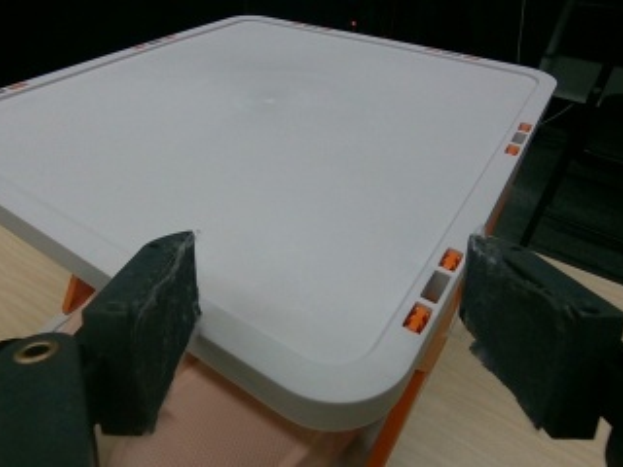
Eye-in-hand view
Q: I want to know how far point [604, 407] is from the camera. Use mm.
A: Approx. 66 mm
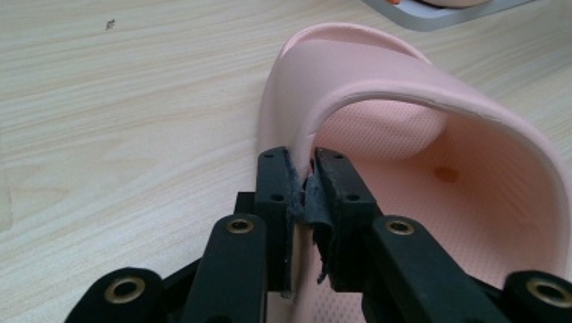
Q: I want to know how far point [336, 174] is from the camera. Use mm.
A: Approx. 88 mm
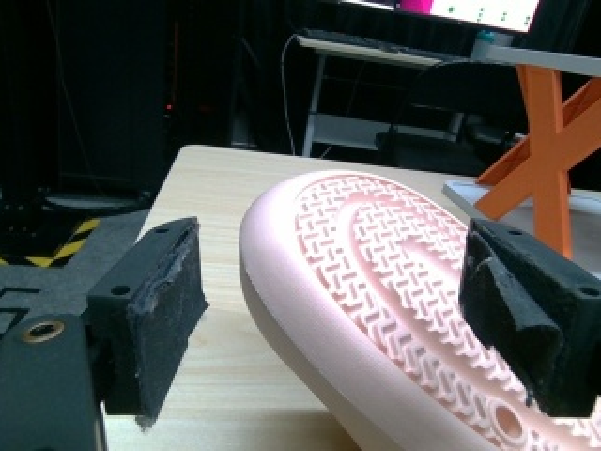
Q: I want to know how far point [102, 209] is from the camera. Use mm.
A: Approx. 1580 mm
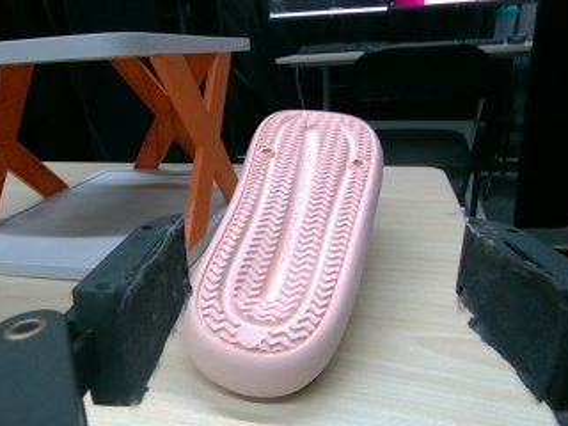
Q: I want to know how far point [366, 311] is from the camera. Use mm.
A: Approx. 253 mm
